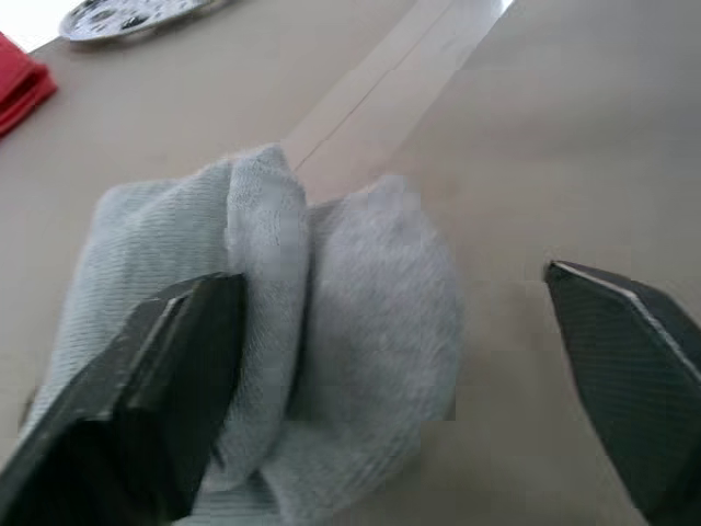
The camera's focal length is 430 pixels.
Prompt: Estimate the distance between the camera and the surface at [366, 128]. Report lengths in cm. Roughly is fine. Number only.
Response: 20

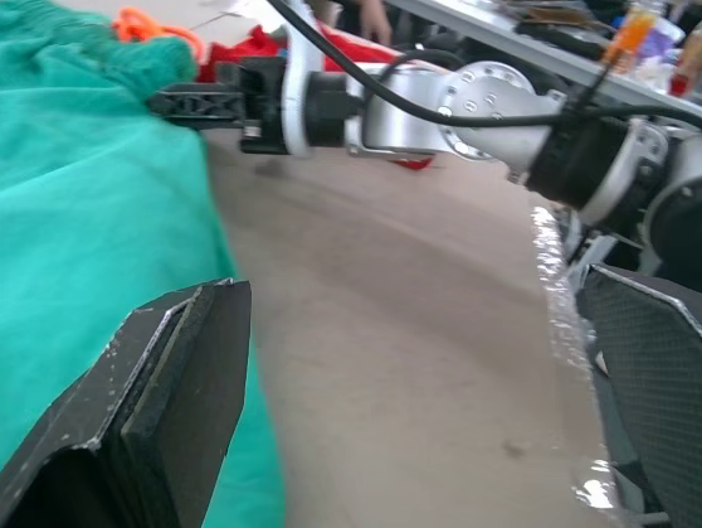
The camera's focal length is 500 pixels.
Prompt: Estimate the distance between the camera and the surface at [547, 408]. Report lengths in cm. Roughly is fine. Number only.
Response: 24

